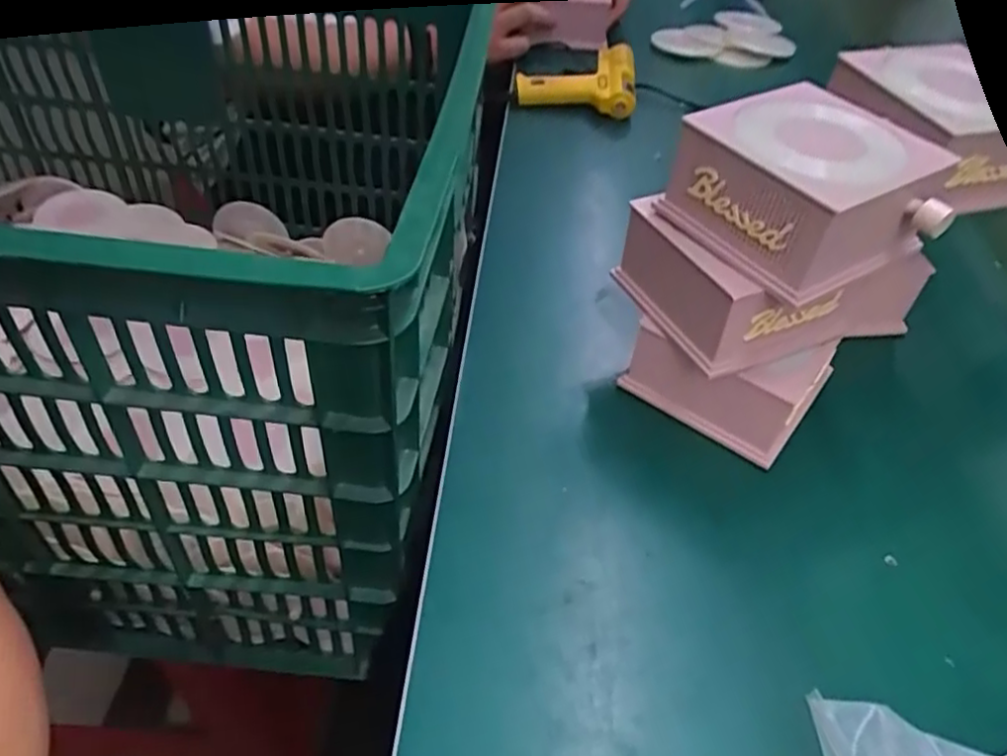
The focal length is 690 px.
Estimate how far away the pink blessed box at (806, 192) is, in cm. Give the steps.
Opposite edges: (682, 131), (918, 246)
Real size: about 14.1 cm
Size in the image = sqrt((918 - 682)^2 + (246 - 131)^2) = 263 px
Depth = focal length * real size / size in the image = 690 * 14.1 / 263 = 37.0 cm
